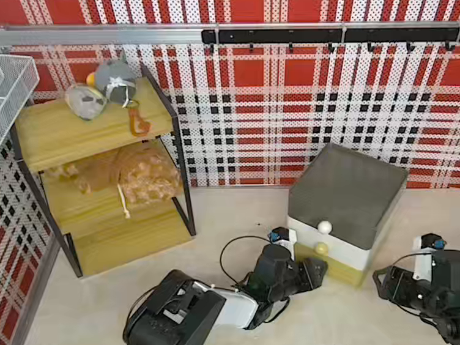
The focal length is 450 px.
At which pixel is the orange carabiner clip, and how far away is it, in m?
(145, 128), 0.870 m
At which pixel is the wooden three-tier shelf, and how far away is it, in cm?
(109, 193), 96.8 cm
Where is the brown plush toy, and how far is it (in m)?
(144, 174), 0.899 m
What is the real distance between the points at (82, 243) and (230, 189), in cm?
42.2
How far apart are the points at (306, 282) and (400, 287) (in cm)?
19.0
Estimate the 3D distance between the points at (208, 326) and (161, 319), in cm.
6.6
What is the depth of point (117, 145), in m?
0.847
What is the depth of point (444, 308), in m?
0.733
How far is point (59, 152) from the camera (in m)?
0.824
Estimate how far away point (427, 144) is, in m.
1.188
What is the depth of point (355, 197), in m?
0.928
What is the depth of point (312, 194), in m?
0.934
